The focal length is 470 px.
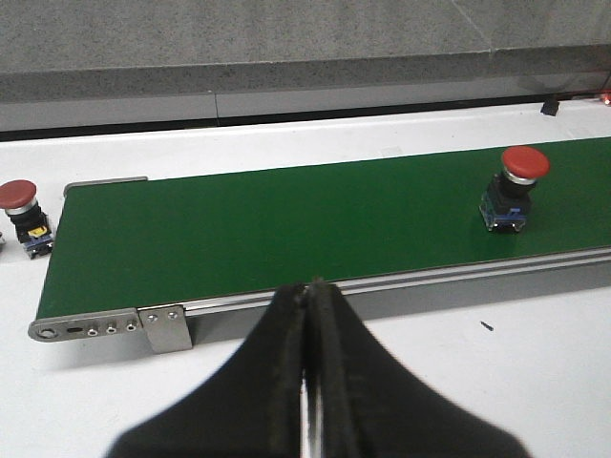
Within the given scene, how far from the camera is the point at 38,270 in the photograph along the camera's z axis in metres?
0.476

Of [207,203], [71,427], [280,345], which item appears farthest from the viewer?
[207,203]

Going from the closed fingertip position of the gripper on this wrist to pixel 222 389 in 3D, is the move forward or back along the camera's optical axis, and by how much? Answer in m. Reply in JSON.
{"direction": "back", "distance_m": 0.050}

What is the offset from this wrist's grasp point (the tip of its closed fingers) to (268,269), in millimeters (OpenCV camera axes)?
(-32, 18, 286)

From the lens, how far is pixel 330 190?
1.552 feet

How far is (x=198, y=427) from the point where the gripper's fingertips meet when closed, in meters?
0.063

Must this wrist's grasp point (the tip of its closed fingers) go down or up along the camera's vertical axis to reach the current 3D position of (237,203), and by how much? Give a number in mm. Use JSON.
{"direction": "up", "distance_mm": 39}

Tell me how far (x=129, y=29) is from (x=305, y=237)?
40.5cm

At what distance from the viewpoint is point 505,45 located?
633 mm

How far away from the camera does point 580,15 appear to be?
70.3 cm

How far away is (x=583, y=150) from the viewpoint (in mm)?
529

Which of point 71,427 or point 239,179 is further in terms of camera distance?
point 239,179

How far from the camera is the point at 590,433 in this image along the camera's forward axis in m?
0.387

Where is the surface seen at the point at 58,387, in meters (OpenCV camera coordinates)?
(-0.206, 0.148, 0.395)

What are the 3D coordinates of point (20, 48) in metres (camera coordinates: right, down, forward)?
(-0.352, -0.199, 0.585)

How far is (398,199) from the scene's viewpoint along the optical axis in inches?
18.37

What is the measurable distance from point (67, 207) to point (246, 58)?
0.919 ft

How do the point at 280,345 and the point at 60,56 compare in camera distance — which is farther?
the point at 60,56

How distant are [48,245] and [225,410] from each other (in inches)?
19.38

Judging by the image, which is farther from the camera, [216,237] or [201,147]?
[201,147]

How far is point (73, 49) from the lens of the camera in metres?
0.588

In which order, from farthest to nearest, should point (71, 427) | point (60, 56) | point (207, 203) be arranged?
point (60, 56) → point (207, 203) → point (71, 427)

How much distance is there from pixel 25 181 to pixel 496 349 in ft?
1.550

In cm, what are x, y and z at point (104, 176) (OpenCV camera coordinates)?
(-24.4, -4.1, 57.4)

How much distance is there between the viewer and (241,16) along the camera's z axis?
66.7 cm

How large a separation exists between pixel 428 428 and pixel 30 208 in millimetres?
483
